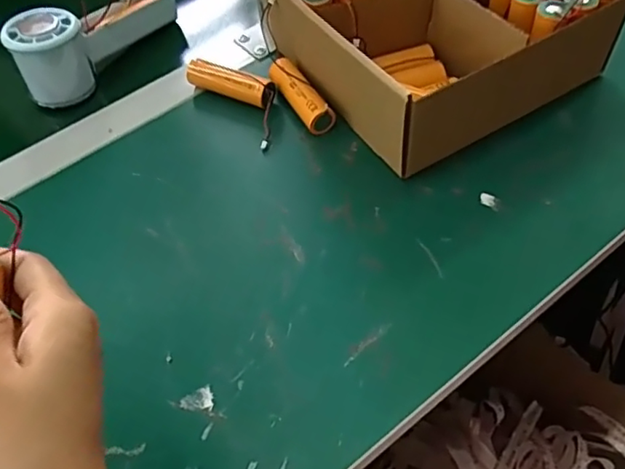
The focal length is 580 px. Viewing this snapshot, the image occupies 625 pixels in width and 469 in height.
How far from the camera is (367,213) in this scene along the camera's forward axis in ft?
1.273

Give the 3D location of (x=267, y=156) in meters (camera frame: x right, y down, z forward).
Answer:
(-0.033, -0.058, 0.427)

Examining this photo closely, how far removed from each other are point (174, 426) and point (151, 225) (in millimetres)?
140

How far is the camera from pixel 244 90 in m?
0.445

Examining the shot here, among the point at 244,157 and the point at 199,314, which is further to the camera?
the point at 244,157

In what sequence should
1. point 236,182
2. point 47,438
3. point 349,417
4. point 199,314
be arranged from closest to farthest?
point 47,438, point 349,417, point 199,314, point 236,182

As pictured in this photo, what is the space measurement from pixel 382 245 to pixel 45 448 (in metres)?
0.235

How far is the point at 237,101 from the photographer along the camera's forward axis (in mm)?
460

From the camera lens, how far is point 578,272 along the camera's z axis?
349 mm

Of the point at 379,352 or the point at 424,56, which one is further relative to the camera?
the point at 424,56

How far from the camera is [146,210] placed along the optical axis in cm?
40.1

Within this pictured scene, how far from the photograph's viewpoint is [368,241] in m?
0.376

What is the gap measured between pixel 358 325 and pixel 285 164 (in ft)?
0.458

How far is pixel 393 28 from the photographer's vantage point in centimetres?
43.3

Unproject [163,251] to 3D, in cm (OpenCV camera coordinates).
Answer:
(-9.8, 1.1, 38.1)

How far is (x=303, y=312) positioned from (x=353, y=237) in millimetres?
63

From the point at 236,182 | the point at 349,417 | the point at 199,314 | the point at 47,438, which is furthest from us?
the point at 236,182

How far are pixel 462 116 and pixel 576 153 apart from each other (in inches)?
3.68

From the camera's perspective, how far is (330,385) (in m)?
0.322

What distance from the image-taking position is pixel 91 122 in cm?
45.6

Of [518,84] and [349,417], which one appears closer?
[349,417]

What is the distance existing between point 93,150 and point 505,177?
12.00 inches

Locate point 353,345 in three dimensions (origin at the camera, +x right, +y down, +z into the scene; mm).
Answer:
(24, 64, 334)
